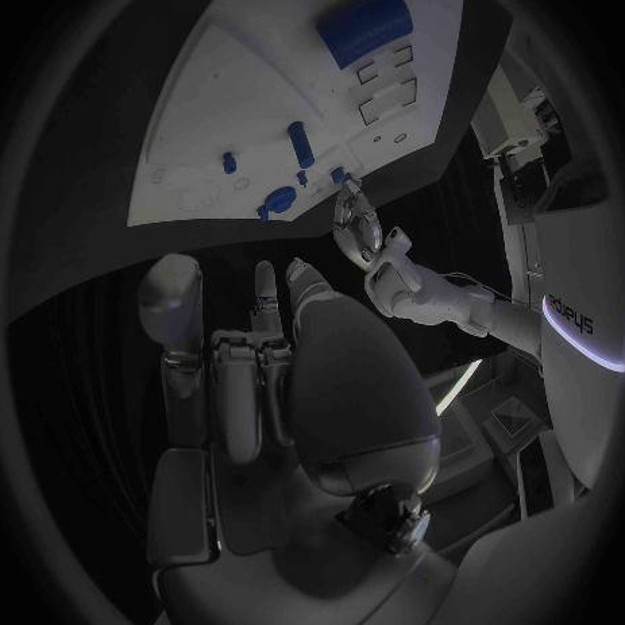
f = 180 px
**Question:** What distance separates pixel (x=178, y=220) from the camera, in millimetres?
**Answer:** 214 millimetres

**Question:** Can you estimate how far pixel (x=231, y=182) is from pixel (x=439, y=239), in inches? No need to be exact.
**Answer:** 50 inches

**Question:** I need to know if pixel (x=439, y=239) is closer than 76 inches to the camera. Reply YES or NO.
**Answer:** YES

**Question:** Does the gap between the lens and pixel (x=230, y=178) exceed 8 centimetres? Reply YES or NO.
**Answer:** YES

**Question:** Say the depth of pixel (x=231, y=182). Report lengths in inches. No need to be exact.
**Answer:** 8 inches

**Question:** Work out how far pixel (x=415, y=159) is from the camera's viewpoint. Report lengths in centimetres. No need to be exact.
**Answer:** 34 centimetres

